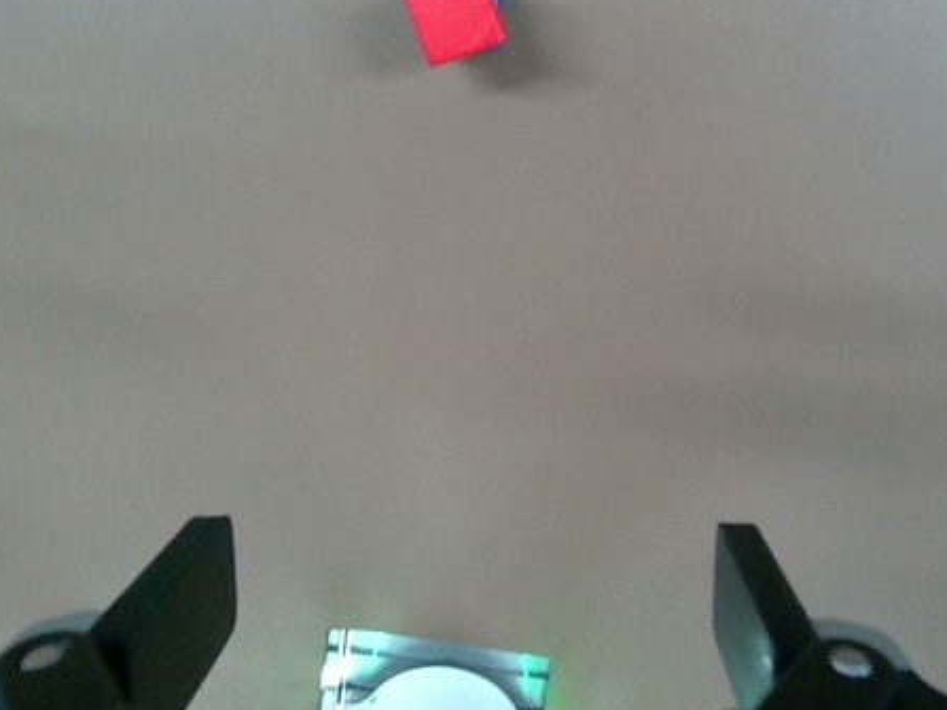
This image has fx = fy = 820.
**Question:** Relative to where the hand is now, is the red block left or right? Use a full sentence.
**Answer:** The lateral correction needed for the red block is to the left.

**Question:** To aim straight at the red block, how far up or down in the tool frame should the gripper travel? Use a full sentence.
**Answer:** In the wrist camera image, the vertical offset of the red block from the gripper's pointing line is 159 millimetres up.

**Question:** How far off is the red block from whoever took this picture? Use a full sentence.
**Answer:** Seen from the camera, the red block lies at a depth of 490 millimetres.

